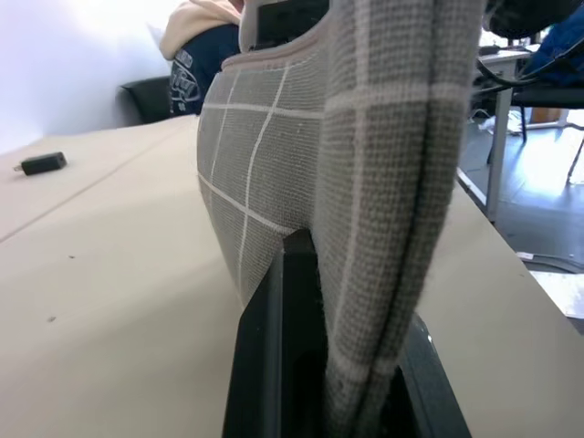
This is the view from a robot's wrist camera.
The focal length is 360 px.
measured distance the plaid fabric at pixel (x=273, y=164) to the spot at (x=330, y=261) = 4.6 cm
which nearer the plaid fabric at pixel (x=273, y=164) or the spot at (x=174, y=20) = The plaid fabric at pixel (x=273, y=164)
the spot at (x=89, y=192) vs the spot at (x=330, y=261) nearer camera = The spot at (x=330, y=261)
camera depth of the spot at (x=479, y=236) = 22.7 cm
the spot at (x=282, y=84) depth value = 9.9 cm
